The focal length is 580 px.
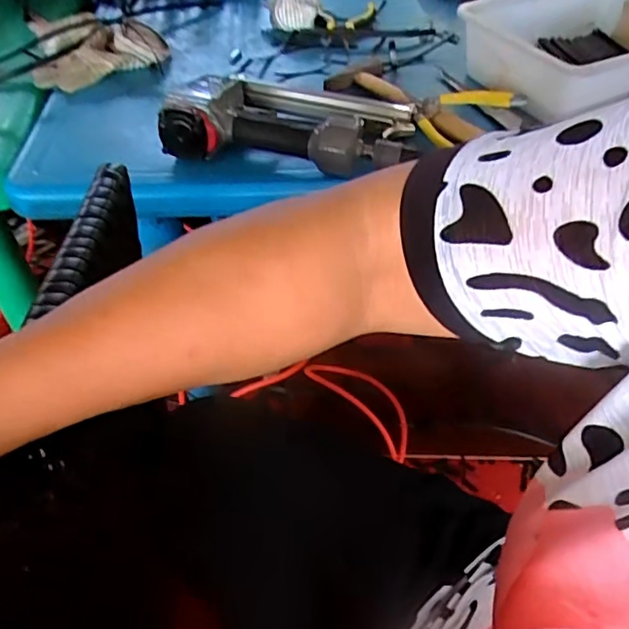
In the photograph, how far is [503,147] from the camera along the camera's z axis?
22.5 cm

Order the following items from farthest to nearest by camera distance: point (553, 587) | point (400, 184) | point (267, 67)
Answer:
point (267, 67) → point (400, 184) → point (553, 587)

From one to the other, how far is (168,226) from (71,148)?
0.136 metres

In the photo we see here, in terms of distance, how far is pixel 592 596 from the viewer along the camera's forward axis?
185mm

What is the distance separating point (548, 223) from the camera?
19.6cm

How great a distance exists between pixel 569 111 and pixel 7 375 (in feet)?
2.131

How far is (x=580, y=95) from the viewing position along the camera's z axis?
2.103 feet

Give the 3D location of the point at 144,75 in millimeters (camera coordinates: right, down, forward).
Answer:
(-211, -297, 727)

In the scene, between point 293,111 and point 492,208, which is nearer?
point 492,208

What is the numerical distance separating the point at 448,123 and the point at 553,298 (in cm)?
48.8

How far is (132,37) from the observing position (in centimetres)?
74.3

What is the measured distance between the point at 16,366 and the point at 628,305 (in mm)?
216

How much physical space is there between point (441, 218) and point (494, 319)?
0.046 meters

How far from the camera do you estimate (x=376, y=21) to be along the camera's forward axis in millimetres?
817

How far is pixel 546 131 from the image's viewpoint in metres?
0.222

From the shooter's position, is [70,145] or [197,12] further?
[197,12]

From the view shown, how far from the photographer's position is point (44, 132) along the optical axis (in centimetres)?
64.4

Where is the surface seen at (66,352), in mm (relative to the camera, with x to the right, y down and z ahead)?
(-92, 14, 216)

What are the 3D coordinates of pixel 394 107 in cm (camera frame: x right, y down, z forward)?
(8.8, -22.7, 64.1)

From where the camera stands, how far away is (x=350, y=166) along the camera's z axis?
58.1cm

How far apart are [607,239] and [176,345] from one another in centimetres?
15.9

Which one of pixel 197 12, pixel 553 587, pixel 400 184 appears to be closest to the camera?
pixel 553 587

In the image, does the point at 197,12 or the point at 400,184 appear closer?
the point at 400,184
